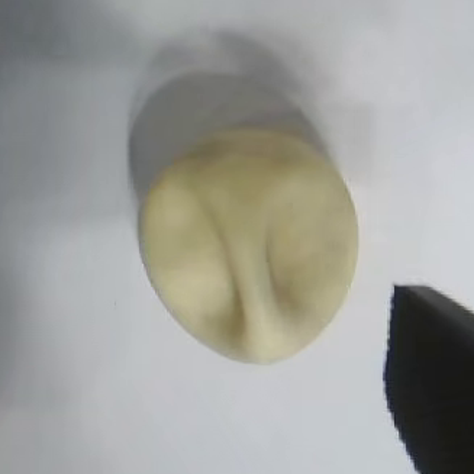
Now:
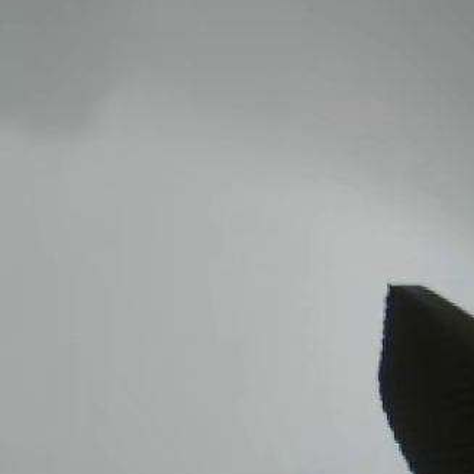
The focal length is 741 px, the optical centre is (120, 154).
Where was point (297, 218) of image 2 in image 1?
out of view
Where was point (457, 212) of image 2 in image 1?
out of view
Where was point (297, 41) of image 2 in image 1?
out of view
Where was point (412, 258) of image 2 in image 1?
out of view
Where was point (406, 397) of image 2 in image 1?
on the gripper
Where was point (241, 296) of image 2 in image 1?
out of view
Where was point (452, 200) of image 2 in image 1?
out of view
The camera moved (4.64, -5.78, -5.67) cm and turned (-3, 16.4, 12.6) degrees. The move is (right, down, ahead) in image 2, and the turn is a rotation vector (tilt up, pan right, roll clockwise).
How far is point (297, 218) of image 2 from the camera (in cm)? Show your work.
Same point in image 1: out of view, so can't triangulate
Depth ≈ 30.3 cm
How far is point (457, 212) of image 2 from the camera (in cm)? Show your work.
Same point in image 1: out of view, so can't triangulate
Depth ≈ 30.8 cm
